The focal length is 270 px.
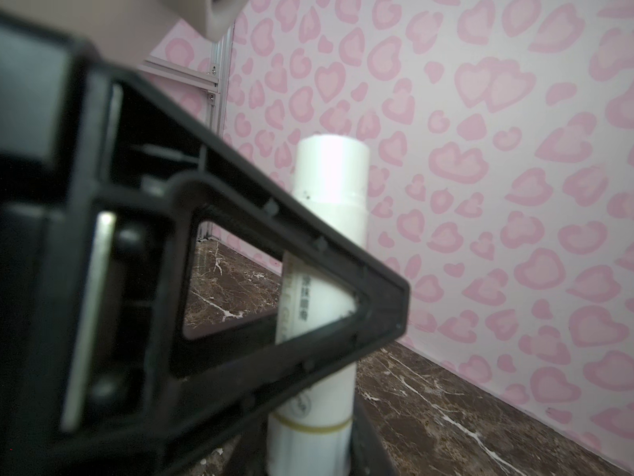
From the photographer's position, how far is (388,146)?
0.57 m

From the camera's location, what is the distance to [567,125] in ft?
1.47

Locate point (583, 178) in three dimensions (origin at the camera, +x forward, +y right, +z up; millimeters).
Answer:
(451, 432, 90)

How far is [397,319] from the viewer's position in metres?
0.08

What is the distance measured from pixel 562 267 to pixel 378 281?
22.92 inches

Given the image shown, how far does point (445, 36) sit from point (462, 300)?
1.552ft

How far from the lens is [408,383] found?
501 mm

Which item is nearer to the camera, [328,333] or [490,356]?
[328,333]

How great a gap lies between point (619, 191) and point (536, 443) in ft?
1.33

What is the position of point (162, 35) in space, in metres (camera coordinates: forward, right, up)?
(0.084, -0.050, 0.061)

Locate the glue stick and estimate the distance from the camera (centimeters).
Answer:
(329,197), 7.4 centimeters

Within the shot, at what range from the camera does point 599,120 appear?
43.2 cm

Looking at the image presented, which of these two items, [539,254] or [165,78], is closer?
[539,254]

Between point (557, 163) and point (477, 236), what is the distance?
160mm

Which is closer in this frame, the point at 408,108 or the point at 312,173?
the point at 312,173

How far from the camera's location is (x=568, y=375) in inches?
19.98

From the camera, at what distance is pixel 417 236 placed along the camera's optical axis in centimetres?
57.6

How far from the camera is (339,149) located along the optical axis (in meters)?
0.08
